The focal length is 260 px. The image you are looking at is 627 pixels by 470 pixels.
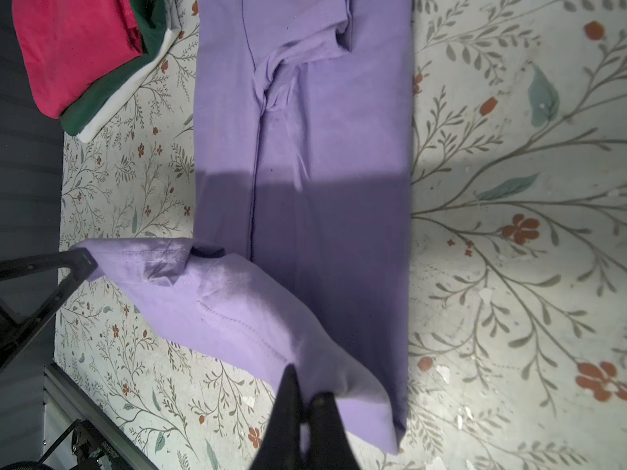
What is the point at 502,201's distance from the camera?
15.2 cm

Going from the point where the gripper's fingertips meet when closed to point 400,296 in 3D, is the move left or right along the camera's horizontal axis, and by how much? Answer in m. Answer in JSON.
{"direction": "right", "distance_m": 0.061}

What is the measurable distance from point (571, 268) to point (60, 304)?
0.318 metres

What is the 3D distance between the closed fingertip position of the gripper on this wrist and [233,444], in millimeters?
232

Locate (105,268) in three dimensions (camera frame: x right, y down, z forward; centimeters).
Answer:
(-15.2, 2.2, 18.9)

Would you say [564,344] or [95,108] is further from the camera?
[95,108]

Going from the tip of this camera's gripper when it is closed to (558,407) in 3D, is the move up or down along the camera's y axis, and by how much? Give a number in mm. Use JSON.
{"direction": "down", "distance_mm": 35}

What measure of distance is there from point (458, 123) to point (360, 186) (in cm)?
6.9

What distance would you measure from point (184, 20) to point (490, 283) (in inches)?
15.30

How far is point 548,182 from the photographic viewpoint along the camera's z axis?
14.2cm

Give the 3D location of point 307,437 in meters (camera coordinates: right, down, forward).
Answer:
(-0.002, 0.049, 0.070)

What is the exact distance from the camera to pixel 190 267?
0.158 metres

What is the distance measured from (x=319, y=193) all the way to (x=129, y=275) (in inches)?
5.68

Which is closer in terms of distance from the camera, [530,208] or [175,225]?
[530,208]

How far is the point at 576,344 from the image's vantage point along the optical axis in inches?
5.45

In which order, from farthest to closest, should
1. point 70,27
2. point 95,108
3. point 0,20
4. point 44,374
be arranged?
point 44,374
point 0,20
point 95,108
point 70,27

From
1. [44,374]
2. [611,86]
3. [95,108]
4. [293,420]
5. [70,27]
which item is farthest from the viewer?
[44,374]

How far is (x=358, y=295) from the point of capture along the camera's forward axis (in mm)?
190

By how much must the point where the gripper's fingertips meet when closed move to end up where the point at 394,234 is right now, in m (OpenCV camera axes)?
(0.057, -0.049, 0.083)

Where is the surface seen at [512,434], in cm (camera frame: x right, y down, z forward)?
(11.0, 10.3, 15.2)

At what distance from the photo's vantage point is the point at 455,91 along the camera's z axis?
162 mm

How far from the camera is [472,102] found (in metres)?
0.158

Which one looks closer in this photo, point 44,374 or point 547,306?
point 547,306

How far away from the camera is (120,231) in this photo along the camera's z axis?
37.4cm

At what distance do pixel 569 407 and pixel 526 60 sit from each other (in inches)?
6.78

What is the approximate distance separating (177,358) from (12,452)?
56.8 centimetres

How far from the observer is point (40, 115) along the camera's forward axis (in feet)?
1.667
